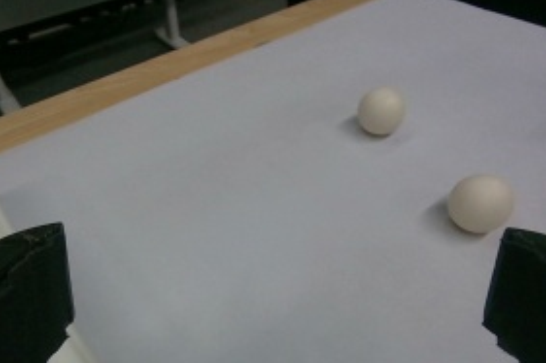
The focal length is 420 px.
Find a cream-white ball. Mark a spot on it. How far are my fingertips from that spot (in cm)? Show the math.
Where the fingertips would meet: at (275, 254), depth: about 11.4 cm
Cream-white ball: at (480, 198), depth: about 27.2 cm
Ahead = object depth - fingertip depth = 27.2 - 11.4 = 15.8 cm
Right of the fingertips: about 14.7 cm
Down from the fingertips: about -2.5 cm
Total distance = sqrt(ahead^2 + right^2 + down^2) = sqrt(15.8^2 + 14.7^2 + (-2.5)^2) = 21.7 cm
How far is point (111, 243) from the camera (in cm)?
30.0
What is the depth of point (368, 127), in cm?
36.2
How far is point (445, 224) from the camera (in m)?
0.304
